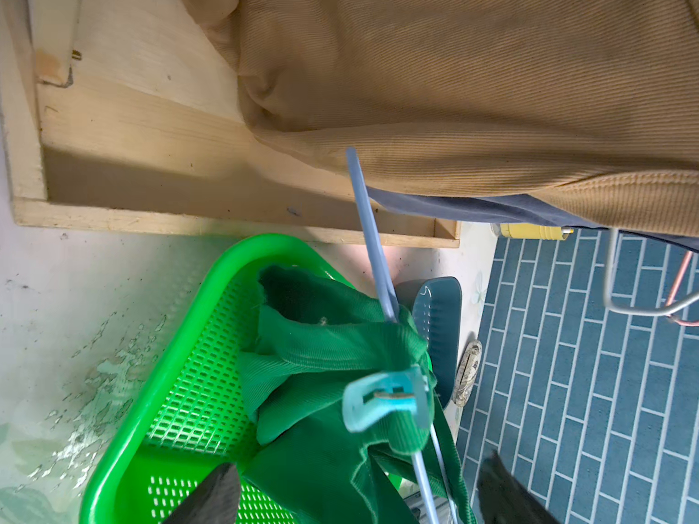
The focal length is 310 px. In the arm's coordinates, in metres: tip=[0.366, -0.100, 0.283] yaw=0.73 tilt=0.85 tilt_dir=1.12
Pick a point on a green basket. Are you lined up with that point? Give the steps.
Green basket: at (187, 430)
Spot straight below the gripper: (172, 335)
Error right in the picture ≈ 0.028 m
Error up in the picture ≈ -0.122 m
Picture right, in the arm's axes = (cos(yaw), sin(yaw)) = (cos(0.73), sin(0.73)) = (0.745, 0.667)
Picture up, in the arm's axes = (-sin(yaw), cos(yaw)) = (-0.667, 0.745)
Move = error right × picture right + error up × picture up = 0.028 × (0.745, 0.667) + (-0.122) × (-0.667, 0.745) = (0.102, -0.072) m
Goal = tip + move = (0.366, -0.100) + (0.102, -0.072) = (0.468, -0.172) m
Length of the move = √(0.102² + (-0.072)²) = 0.125 m
Lined up (within 0.02 m)? 0.125 ≥ 0.02, so no
